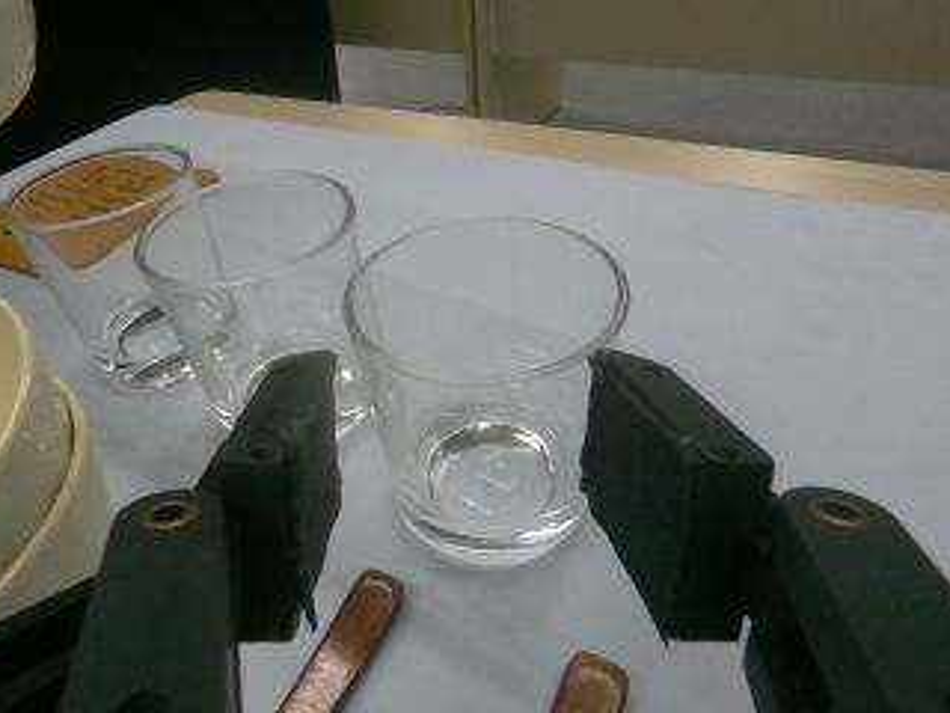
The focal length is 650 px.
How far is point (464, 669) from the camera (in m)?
0.178
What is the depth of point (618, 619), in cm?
18.4
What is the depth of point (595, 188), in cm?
38.1
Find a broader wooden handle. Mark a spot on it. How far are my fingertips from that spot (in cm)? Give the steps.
Where the fingertips would meet: at (455, 395), depth ≈ 11.2 cm
Broader wooden handle: at (363, 622), depth ≈ 18.4 cm
Ahead = object depth − fingertip depth = 18.4 − 11.2 = 7.2 cm
Right of the fingertips ≈ -2.0 cm
Down from the fingertips ≈ 6.9 cm
Straight-line distance = √(ahead² + right² + down²) = √(7.2² + (-2.0)² + 6.9²) = 10.2 cm
